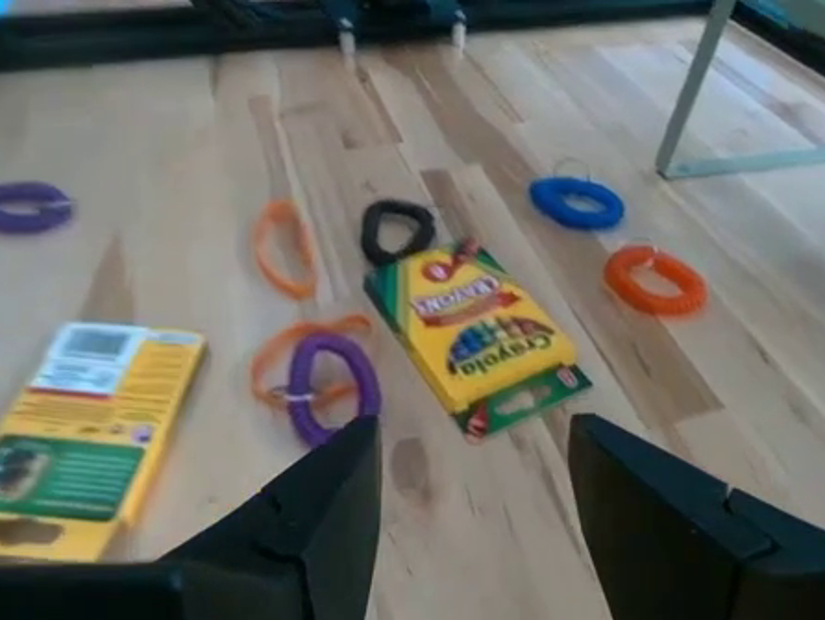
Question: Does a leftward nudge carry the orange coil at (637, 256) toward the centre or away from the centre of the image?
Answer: toward the centre

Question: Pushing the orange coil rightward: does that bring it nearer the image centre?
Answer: no

